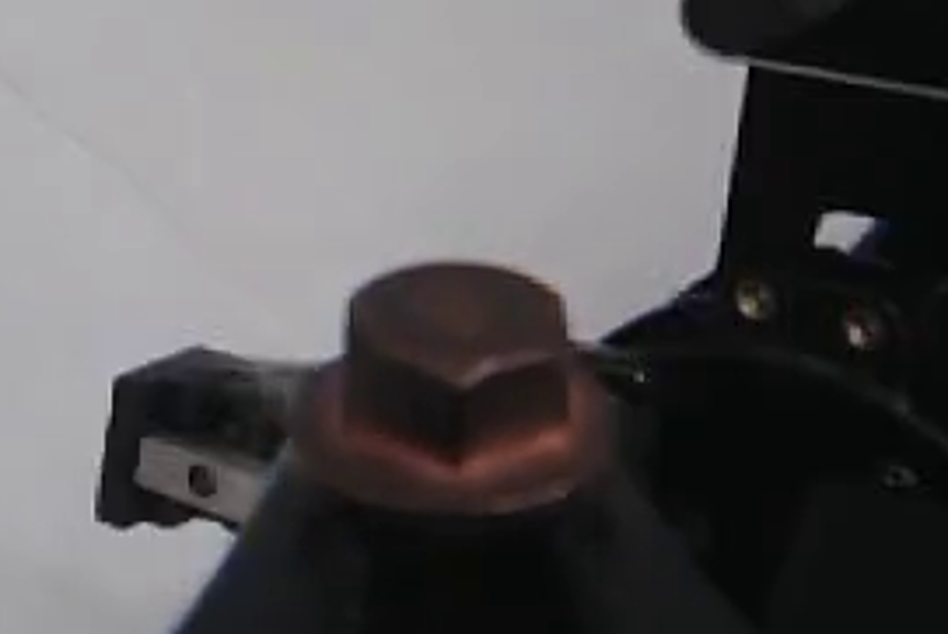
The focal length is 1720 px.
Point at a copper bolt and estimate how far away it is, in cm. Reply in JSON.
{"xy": [453, 404], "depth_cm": 10.2}
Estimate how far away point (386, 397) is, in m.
0.104
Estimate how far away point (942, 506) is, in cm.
18.5
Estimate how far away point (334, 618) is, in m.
0.091
